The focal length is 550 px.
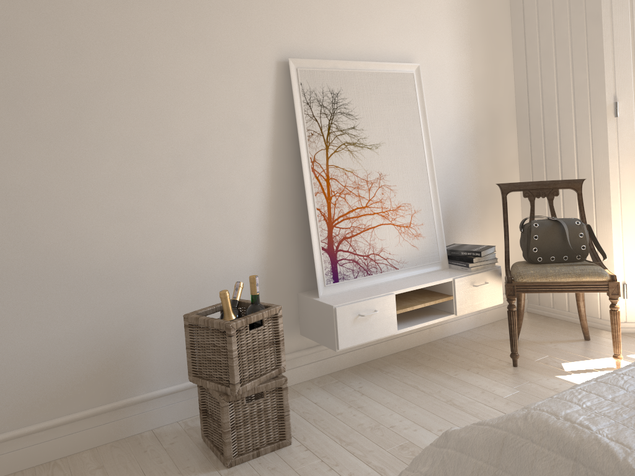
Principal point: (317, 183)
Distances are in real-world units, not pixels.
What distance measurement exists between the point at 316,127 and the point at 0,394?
5.67 ft

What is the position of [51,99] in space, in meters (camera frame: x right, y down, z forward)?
(-1.05, -0.33, 2.15)

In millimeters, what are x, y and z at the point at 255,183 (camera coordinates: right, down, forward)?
(-298, 4, 2612)

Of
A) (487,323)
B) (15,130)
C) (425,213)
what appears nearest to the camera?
(15,130)

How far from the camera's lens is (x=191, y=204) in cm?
245

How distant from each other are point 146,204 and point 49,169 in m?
0.40

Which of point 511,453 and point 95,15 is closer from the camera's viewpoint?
point 511,453

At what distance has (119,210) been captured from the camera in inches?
90.0

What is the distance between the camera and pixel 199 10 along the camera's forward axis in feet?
8.10

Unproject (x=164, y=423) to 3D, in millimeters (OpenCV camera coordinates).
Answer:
(-662, 1044, 2371)

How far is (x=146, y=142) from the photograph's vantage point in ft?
7.69

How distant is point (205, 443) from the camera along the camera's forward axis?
2.19m

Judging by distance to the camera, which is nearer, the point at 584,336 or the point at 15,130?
the point at 15,130

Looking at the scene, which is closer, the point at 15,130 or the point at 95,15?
the point at 15,130

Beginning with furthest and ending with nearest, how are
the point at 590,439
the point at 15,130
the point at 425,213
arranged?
the point at 425,213 → the point at 15,130 → the point at 590,439

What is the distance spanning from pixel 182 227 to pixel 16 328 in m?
0.74

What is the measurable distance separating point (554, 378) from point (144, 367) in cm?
187

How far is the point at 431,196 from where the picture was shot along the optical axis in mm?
3053

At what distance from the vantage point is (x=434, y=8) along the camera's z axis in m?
3.21

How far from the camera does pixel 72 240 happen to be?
7.19ft

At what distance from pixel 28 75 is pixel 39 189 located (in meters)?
0.44

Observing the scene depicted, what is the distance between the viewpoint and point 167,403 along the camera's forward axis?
93.7 inches

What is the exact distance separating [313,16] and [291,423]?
1924mm
